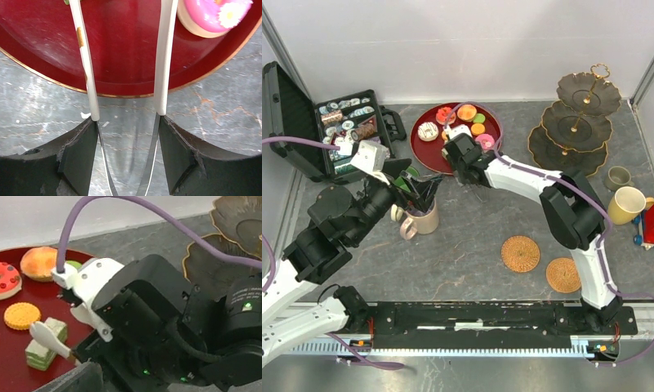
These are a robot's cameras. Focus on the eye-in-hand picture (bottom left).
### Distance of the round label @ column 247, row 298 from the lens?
That's 0.289 m.

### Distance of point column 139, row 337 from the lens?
The camera is 0.318 m from point column 139, row 337.

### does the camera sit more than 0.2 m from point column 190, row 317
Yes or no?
Yes

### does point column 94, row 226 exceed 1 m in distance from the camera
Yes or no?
No

